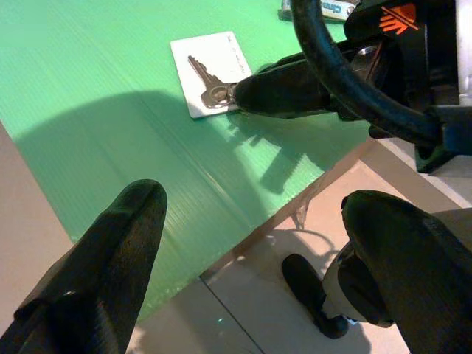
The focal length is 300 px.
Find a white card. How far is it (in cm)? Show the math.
Pixel: (217, 51)
Edge pixels: (180, 81), (247, 63)
Apparent size = sqrt((247 - 180)^2 + (81 - 63)^2) = 69 px
Real size: about 4.9 cm
Distance = focal length * real size / apparent size = 300 * 4.9 / 69 = 21.3 cm
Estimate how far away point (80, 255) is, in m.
0.06
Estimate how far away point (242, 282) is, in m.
0.65
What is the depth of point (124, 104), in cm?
19.1
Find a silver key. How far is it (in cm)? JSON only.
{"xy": [215, 97], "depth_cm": 19.6}
